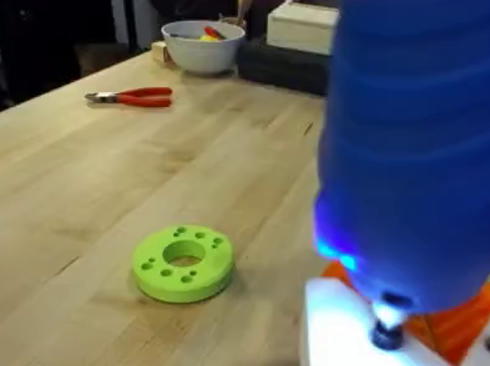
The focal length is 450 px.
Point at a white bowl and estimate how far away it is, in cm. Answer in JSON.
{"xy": [203, 57], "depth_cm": 80.9}
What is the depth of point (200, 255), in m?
0.417
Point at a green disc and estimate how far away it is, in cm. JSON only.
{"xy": [183, 254], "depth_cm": 42.0}
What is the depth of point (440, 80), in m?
0.089
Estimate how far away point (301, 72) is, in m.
0.796
